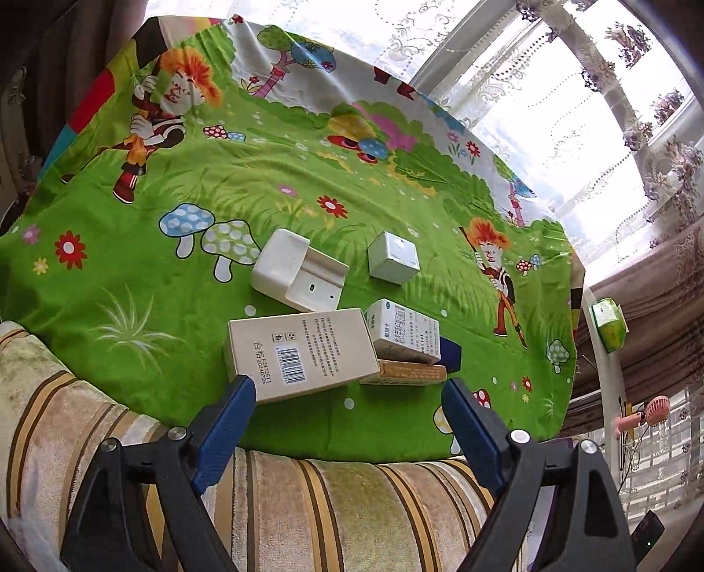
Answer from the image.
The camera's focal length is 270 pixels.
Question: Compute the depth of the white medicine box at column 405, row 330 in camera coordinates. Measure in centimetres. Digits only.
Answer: 22.8

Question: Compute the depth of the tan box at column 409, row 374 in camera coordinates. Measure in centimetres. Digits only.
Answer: 22.2

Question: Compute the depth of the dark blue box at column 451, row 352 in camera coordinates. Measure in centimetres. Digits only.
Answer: 26.9

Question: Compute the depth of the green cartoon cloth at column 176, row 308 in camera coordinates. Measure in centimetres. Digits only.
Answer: 17.9

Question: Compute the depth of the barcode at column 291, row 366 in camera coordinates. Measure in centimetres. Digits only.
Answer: 15.7

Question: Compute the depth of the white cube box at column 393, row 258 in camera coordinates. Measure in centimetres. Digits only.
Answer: 27.0

